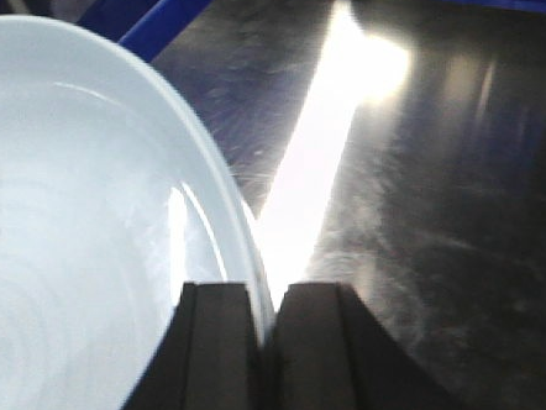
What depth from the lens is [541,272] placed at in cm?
37.1

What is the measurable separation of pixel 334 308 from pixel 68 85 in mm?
102

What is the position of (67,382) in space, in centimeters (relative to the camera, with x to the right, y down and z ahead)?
(-5.0, 4.3, 15.3)

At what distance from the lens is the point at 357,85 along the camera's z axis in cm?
50.3

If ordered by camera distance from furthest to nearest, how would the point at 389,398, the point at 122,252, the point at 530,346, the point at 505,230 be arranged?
the point at 505,230, the point at 530,346, the point at 122,252, the point at 389,398

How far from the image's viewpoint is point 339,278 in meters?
0.392

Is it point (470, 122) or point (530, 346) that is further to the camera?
point (470, 122)

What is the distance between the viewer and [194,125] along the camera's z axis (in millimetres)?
130

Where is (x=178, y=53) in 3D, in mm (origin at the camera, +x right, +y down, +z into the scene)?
(-92, -147, 585)

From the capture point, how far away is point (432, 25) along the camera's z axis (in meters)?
0.537

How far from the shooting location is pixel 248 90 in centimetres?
52.6

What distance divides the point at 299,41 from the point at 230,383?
508 mm

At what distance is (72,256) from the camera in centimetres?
16.3

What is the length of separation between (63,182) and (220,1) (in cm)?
50.4

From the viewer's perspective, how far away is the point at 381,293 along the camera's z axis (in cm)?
38.2

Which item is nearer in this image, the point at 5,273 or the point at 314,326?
the point at 314,326
